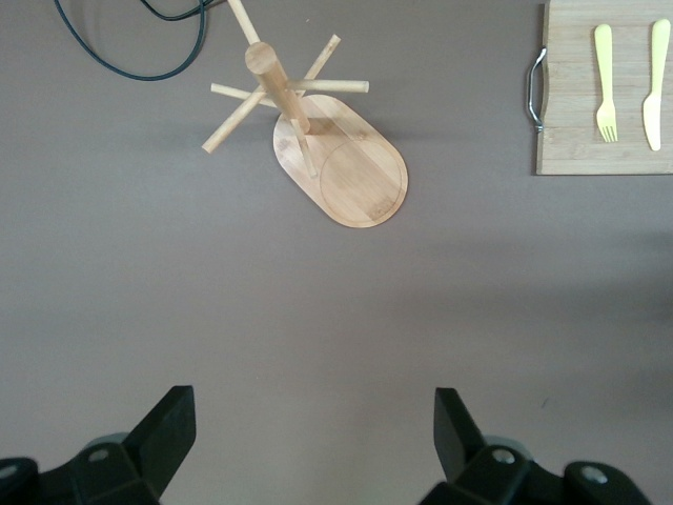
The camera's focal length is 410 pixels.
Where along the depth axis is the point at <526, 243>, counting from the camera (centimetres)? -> Its depth is about 61.5 centimetres.
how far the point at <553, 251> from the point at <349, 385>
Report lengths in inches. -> That's roughly 14.8 inches.
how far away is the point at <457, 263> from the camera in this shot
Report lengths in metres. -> It's roughly 0.620 metres from the lens.
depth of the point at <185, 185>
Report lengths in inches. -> 24.1 inches or so.
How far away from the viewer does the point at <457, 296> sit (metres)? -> About 0.627 metres.
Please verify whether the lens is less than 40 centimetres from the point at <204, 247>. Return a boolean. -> false
